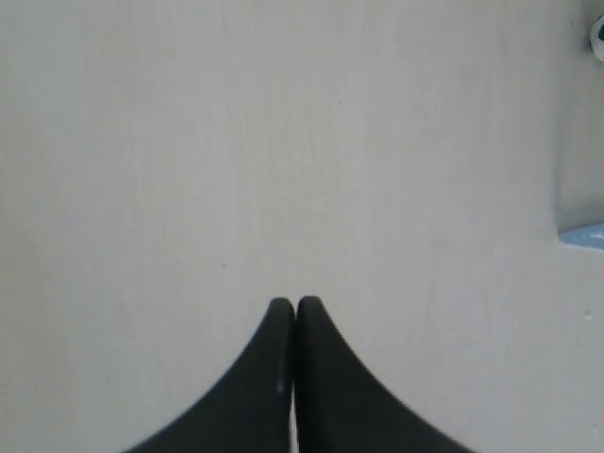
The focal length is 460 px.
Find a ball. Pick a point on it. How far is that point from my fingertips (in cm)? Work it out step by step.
Where the fingertips would meet: at (298, 331), depth ≈ 12.0 cm
Ball: at (599, 39), depth ≈ 30.7 cm
Ahead = object depth − fingertip depth = 30.7 − 12.0 = 18.7 cm
Right of the fingertips ≈ 19.6 cm
Down from the fingertips ≈ -14.2 cm
Total distance = √(ahead² + right² + down²) = √(18.7² + 19.6² + (-14.2)²) = 30.6 cm
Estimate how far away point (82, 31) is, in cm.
18.3
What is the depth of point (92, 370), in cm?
19.7
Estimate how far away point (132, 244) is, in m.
0.199
